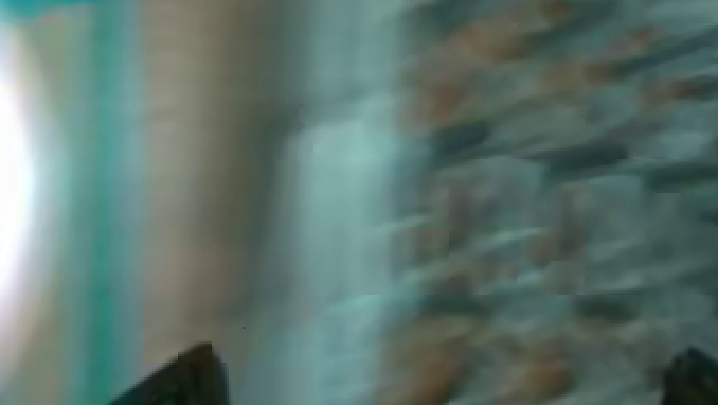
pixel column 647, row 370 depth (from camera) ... 29 centimetres
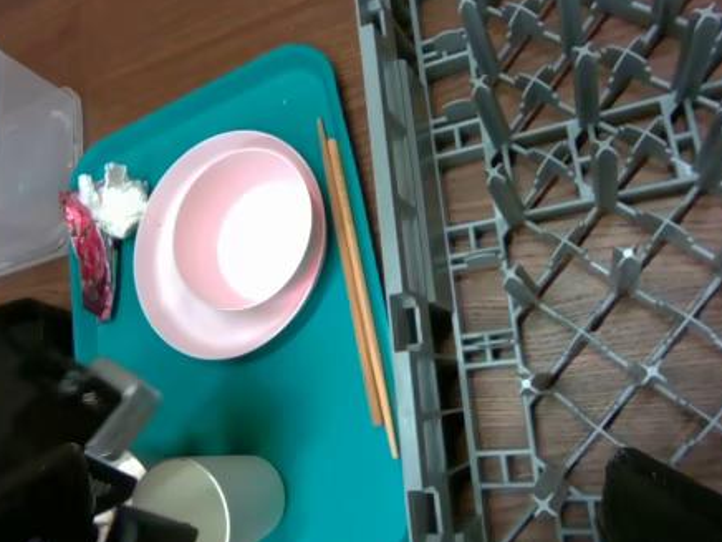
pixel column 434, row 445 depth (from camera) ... 28 centimetres
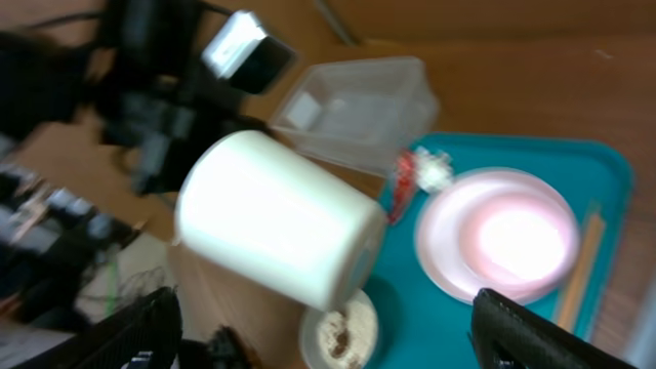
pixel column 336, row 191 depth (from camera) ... 16 centimetres
